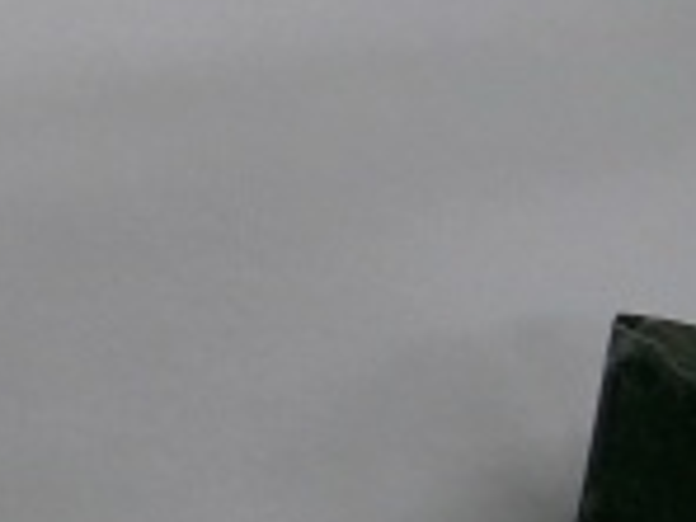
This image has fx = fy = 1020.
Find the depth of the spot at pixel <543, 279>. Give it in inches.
approx. 4.9 in

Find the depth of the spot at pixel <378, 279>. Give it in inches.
approx. 4.7 in

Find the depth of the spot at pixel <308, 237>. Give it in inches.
approx. 4.7 in

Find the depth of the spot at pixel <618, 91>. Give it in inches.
approx. 5.6 in

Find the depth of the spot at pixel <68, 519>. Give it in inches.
approx. 3.8 in

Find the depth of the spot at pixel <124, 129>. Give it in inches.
approx. 4.9 in

